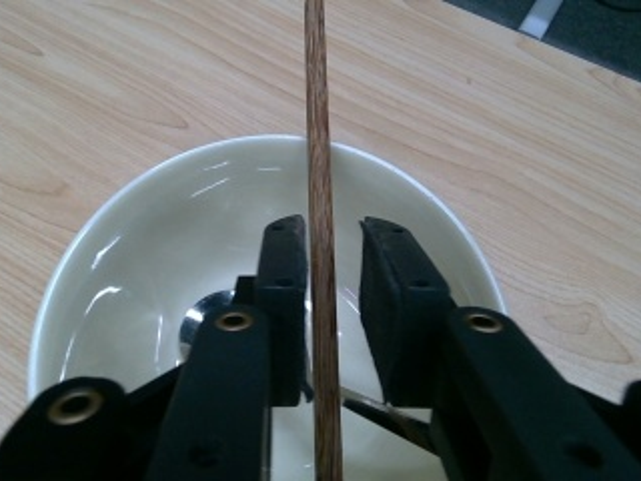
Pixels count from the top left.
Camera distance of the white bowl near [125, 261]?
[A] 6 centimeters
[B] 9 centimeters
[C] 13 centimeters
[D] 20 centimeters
C
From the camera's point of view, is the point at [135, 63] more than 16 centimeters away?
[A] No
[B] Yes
B
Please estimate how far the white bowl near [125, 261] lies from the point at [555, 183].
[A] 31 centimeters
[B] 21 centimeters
B
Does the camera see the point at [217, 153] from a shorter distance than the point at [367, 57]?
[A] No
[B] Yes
B
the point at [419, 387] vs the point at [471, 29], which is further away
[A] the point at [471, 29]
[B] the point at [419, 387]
A
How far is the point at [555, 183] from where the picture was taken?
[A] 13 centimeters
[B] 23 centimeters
B
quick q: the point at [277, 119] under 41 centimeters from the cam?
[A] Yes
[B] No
A
